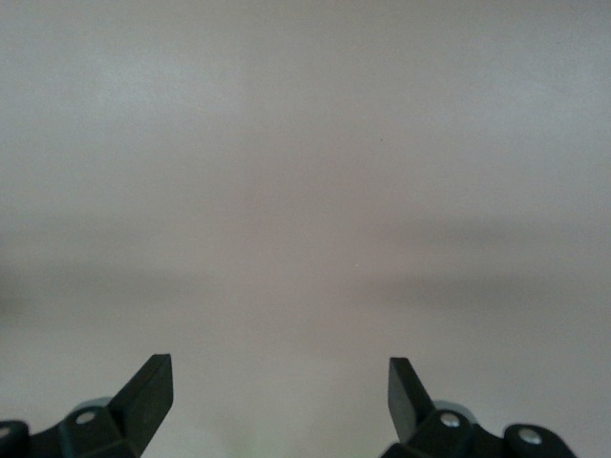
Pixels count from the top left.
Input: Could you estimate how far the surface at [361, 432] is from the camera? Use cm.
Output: 58.0 centimeters
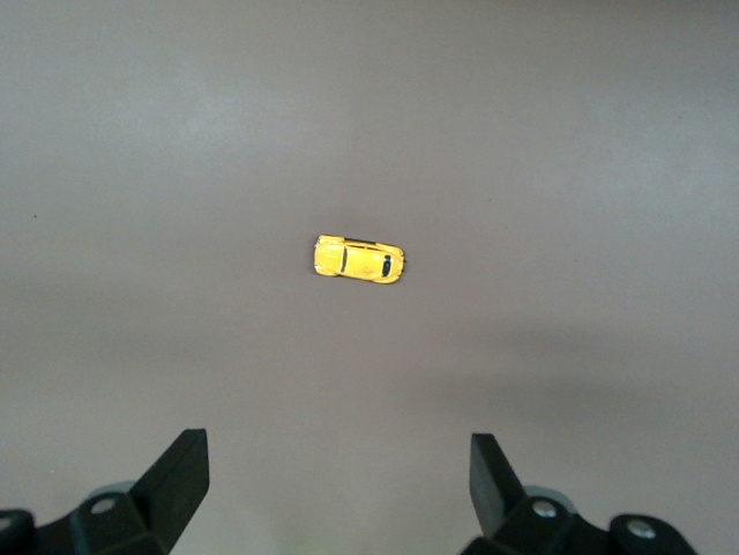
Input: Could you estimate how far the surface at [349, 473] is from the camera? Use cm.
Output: 60.2 centimeters
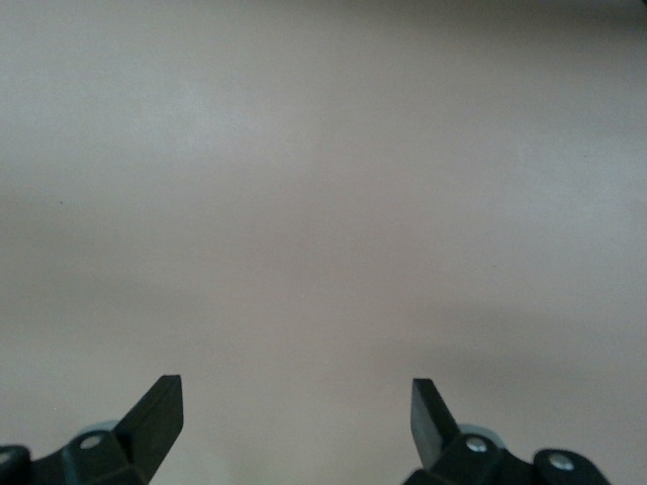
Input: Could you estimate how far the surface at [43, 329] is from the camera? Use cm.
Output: 63.9 centimeters
